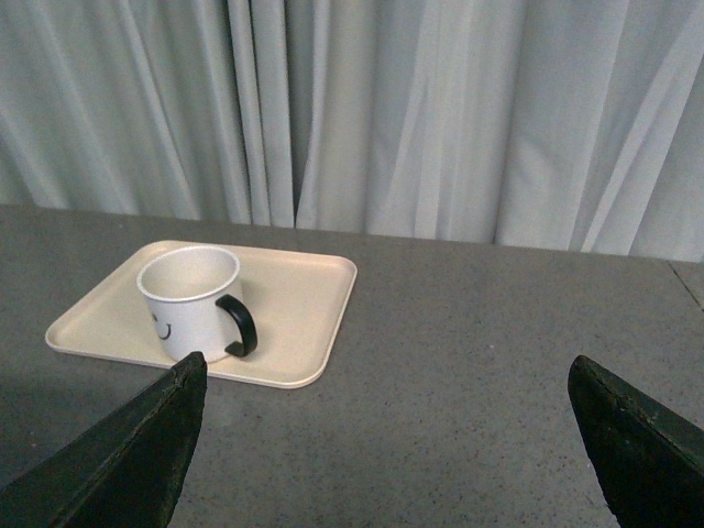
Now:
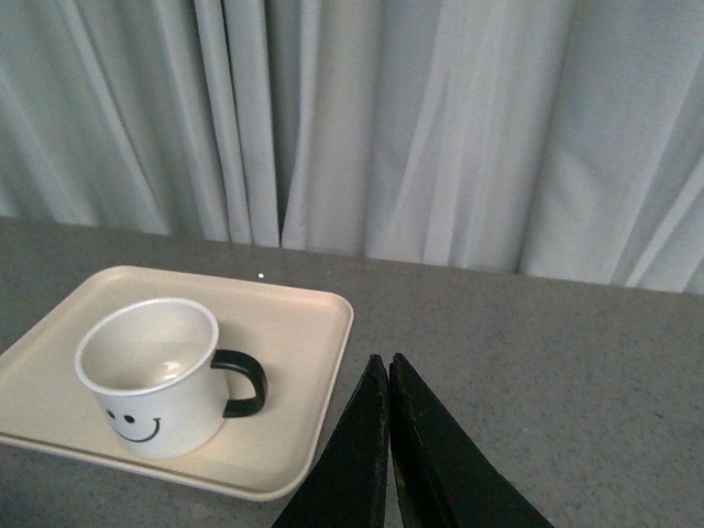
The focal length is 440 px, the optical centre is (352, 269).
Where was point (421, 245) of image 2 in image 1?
[412, 222]
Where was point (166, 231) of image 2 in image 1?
[198, 217]
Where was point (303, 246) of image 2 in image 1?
[314, 226]
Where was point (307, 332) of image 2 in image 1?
[319, 286]
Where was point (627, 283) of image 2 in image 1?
[582, 249]
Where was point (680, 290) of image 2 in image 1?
[625, 254]
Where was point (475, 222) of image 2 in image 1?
[456, 201]
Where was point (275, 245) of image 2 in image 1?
[290, 226]
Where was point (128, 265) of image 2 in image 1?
[169, 240]
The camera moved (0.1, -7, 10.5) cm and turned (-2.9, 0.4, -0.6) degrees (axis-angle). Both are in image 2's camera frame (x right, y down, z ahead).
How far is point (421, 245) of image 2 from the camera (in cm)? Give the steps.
In image 1: (412, 222)
Lens distortion: small
Without the rotation = (412, 222) rotated by (2.9, -0.4, 0.6) degrees = (410, 200)
Shift in y = 200 − 245 = -45 px
Pixels from centre = 200 − 269 = -69 px
Depth = (focal length × move down − pixels from centre × move ahead) ÷ shift = (440 × (-7) − (-69) × 10.5) ÷ (-45) = (-3080 − (-724.5)) ÷ (-45) = -2355.5 ÷ (-45) = 52.3 cm
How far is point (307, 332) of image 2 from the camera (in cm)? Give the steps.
In image 1: (319, 286)
Lens distortion: small
Without the rotation = (319, 286) rotated by (2.9, -0.4, 0.6) degrees = (316, 263)
Shift in y = 263 − 332 = -69 px
Pixels from centre = 263 − 269 = -6 px
Depth = (focal length × move down − pixels from centre × move ahead) ÷ shift = (440 × (-7) − (-6) × 10.5) ÷ (-69) = (-3080 − (-63)) ÷ (-69) = -3017 ÷ (-69) = 43.7 cm
